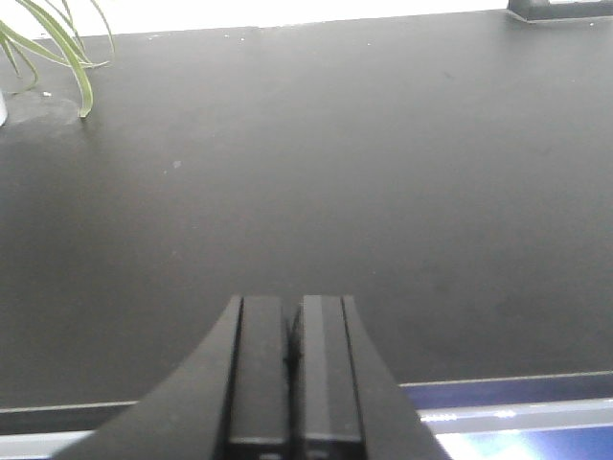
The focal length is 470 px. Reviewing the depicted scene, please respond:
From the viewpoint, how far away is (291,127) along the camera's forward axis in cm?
49.8

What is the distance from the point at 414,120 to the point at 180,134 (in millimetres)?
246

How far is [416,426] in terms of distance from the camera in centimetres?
7.1

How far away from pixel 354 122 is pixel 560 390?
12.84 inches

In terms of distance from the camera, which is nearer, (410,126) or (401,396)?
(401,396)

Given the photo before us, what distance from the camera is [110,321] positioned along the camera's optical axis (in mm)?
291

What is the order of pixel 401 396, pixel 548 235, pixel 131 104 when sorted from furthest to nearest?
pixel 131 104 → pixel 548 235 → pixel 401 396

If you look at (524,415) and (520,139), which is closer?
(524,415)

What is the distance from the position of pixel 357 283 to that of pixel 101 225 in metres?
0.211

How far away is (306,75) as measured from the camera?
626 millimetres

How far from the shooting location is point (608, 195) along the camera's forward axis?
0.367 m

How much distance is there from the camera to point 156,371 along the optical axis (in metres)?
0.258

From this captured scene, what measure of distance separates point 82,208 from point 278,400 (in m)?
0.363

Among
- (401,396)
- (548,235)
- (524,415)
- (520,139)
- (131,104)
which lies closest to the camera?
(401,396)

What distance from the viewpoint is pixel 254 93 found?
1.920ft

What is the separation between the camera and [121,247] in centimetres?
35.2

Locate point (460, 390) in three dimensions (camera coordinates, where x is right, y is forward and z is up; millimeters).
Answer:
(83, 241, -92)

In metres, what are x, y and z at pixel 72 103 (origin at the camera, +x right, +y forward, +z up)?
(-0.277, 0.592, 0.130)

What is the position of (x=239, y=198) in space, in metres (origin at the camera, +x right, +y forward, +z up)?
(-0.046, 0.394, 0.008)

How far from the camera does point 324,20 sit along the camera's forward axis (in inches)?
35.80

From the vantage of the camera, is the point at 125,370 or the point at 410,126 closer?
the point at 125,370

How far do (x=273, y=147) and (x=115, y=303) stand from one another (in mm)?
223

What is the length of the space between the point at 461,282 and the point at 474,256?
2.9cm
